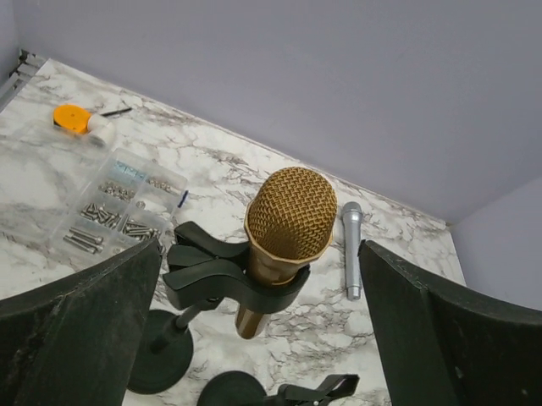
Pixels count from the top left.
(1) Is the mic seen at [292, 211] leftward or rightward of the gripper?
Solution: right
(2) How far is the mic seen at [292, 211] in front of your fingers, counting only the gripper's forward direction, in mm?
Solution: around 17 mm
